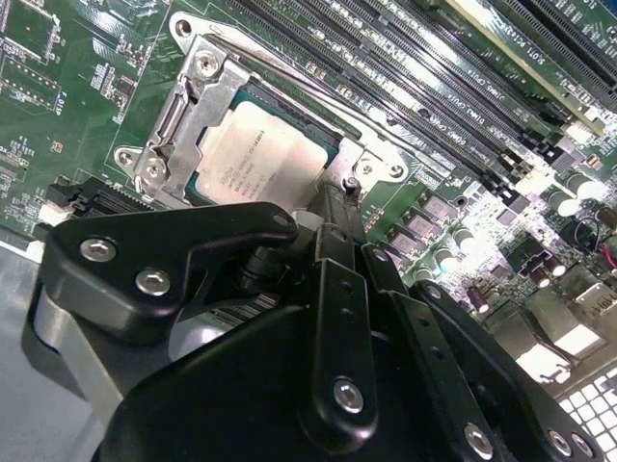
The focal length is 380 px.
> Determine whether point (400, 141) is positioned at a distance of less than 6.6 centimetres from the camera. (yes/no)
No
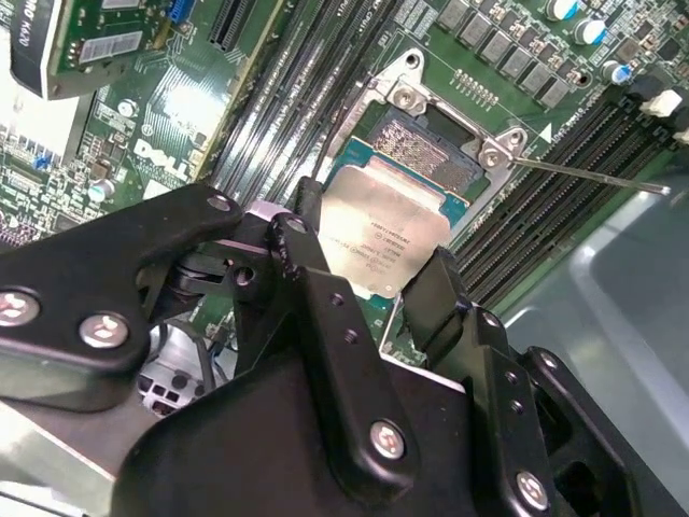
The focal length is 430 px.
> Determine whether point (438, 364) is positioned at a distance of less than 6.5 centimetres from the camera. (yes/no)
No
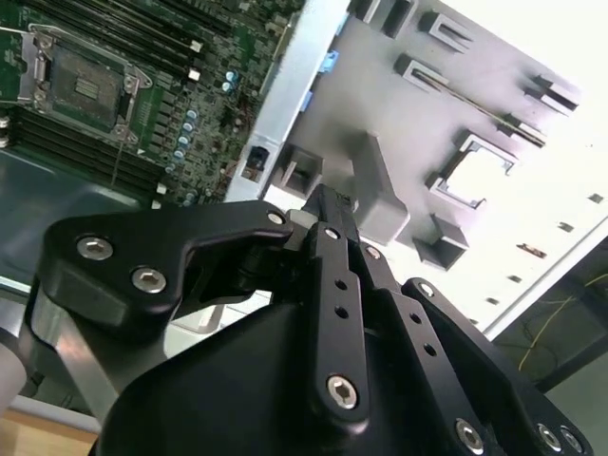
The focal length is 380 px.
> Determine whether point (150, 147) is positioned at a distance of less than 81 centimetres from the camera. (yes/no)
Yes
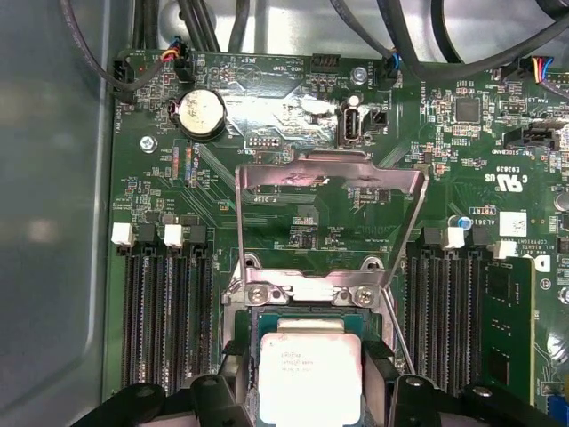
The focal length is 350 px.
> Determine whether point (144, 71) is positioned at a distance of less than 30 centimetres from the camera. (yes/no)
Yes
